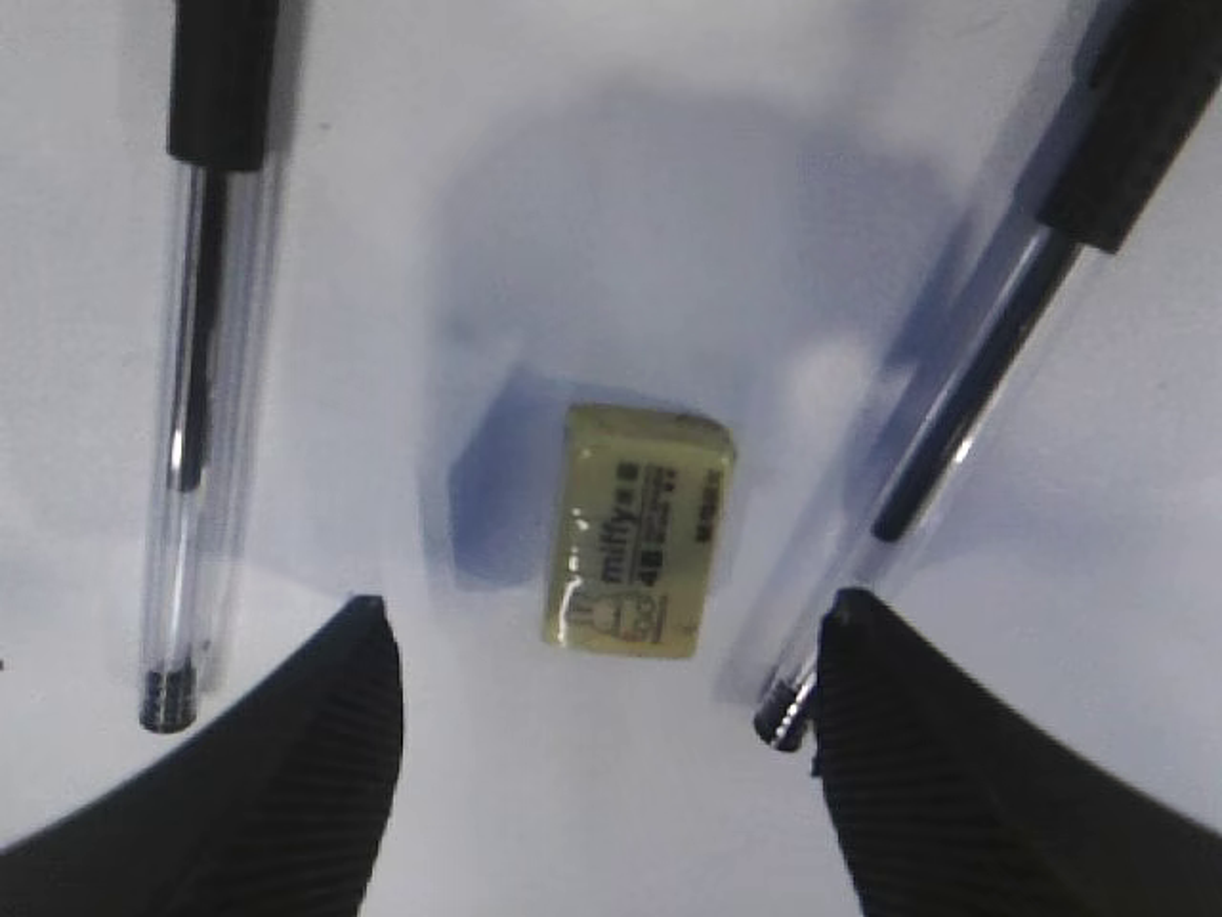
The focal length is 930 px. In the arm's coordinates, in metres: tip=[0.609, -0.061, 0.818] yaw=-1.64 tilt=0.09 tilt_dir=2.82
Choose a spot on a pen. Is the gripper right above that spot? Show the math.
Pen: at (1156, 71)
Where the gripper would land: (606, 596)
Offset right in the image ~ 0.062 m
Offset up in the image ~ 0.065 m
Image right, in the arm's axes = (cos(yaw), sin(yaw)) = (cos(-1.64), sin(-1.64)) = (-0.069, -0.998)
Image up, in the arm's axes = (-sin(yaw), cos(yaw)) = (0.998, -0.069)
Move = offset right * image right + offset up * image up = 0.062 * (-0.069, -0.998) + 0.065 * (0.998, -0.069) = (0.061, -0.066) m
New position = tip + move = (0.609, -0.061) + (0.061, -0.066) = (0.670, -0.127) m
Length of the move = sqrt(0.061**2 + (-0.066)**2) = 0.090 m
Lined up (within 0.02 m)? 0.090 >= 0.02, so no
